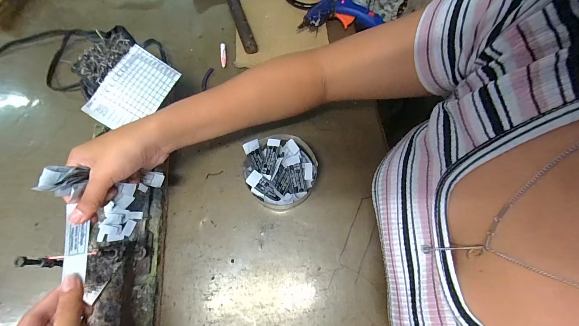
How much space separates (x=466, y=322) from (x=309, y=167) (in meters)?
0.229

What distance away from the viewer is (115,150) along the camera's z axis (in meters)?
0.261

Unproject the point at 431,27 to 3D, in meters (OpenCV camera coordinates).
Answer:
(0.118, -0.113, 0.223)

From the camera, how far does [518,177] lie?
0.556 ft

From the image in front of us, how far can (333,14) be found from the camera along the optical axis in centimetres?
45.9

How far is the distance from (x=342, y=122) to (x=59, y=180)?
35.1 cm

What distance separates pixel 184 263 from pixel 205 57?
0.334m

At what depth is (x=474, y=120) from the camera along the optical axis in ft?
0.632

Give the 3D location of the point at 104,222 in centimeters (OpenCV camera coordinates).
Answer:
(-23.8, 7.7, 34.5)

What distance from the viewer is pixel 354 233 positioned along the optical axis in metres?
0.363

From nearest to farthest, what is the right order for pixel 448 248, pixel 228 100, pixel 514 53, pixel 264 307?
pixel 514 53, pixel 448 248, pixel 228 100, pixel 264 307

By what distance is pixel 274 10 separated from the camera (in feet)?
1.626

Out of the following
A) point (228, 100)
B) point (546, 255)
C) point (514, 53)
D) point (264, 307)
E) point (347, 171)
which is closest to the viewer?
point (546, 255)

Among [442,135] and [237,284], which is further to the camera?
[237,284]

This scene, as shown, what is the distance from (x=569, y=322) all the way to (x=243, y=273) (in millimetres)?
297

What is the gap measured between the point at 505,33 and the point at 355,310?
0.318 meters

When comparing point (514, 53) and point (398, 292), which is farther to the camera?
point (398, 292)

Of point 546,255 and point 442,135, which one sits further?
point 442,135

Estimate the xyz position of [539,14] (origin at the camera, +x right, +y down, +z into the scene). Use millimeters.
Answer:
(154, -91, 165)

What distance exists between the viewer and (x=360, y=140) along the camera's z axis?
407mm

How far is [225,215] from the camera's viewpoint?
14.71 inches

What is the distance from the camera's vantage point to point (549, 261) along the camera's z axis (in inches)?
5.88

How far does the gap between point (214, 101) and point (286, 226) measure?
0.610ft
